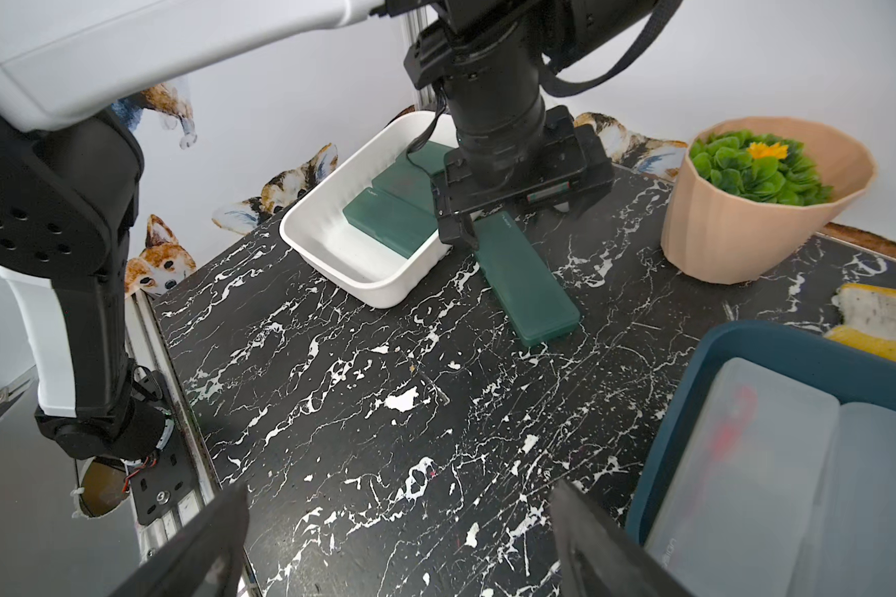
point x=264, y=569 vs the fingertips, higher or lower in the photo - lower
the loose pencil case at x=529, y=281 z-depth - 0.435 m
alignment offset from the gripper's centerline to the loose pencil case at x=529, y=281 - right: 0.160 m; down: 0.082 m
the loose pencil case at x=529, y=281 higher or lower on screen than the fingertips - higher
